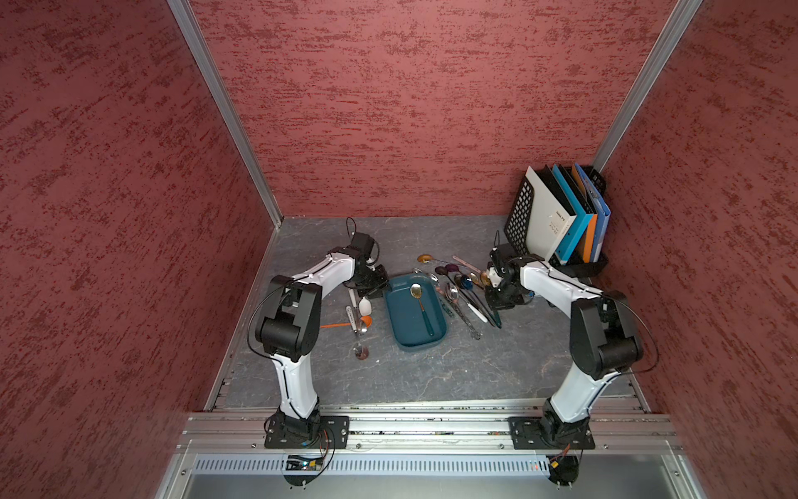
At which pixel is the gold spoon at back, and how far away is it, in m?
(427, 258), 1.113 m
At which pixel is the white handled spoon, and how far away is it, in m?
(469, 305), 0.973 m
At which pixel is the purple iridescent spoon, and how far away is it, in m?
(444, 270), 1.069 m
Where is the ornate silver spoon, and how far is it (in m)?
(451, 290), 0.984 m
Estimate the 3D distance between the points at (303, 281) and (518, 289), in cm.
52.0
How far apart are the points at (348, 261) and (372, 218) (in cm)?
57.8
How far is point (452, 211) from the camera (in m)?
1.245
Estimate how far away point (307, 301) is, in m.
0.520
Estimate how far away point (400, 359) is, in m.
0.875
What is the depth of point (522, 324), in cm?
95.2
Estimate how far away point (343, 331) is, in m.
0.930
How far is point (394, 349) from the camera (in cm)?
89.1
